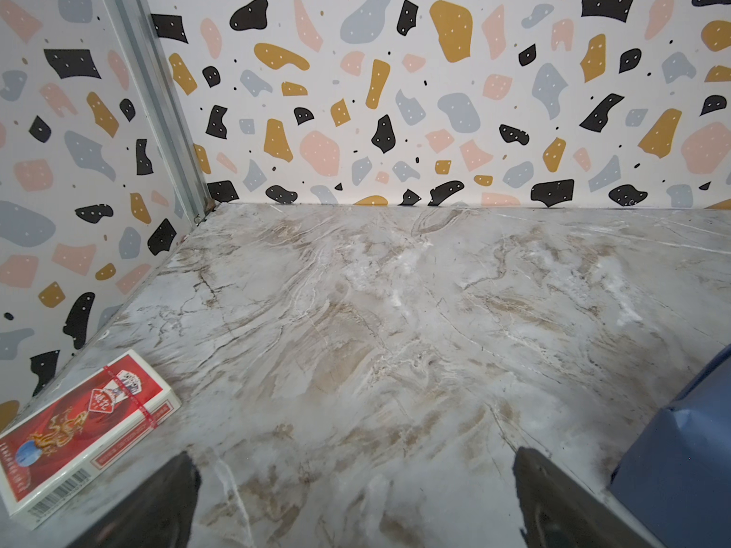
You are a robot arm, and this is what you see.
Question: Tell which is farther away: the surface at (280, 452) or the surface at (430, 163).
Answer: surface at (430, 163)

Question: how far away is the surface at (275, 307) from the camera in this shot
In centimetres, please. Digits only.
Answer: 29.6

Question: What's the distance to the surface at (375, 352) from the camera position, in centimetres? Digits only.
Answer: 25.4

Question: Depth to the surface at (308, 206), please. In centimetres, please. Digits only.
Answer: 46.0

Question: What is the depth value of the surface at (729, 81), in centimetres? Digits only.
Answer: 39.0

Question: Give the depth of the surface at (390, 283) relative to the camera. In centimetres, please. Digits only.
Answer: 32.1

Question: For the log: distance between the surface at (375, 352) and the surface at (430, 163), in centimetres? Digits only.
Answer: 30.4

